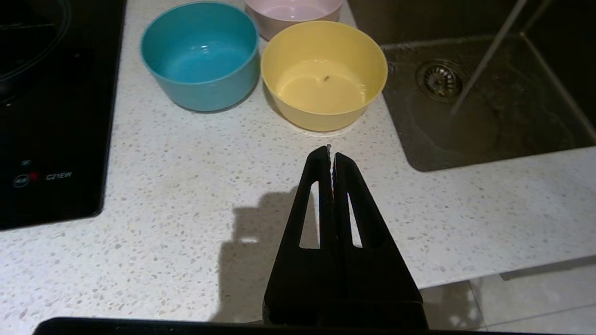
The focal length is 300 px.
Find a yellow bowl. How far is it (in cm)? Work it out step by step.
Pixel: (324, 75)
Opposite edges: (283, 115), (357, 29)
Span in the image = √((357 − 283)² + (115 − 29)²) = 113 px
True span ≈ 11.8 cm
Distance from the camera = focal length × true span ÷ span in the image = 300 × 11.8 ÷ 113 = 31.3 cm
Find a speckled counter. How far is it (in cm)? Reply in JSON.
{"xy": [186, 186], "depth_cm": 28.8}
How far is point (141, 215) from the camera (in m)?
0.27
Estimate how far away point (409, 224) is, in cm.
27.6
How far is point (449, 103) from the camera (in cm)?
33.5
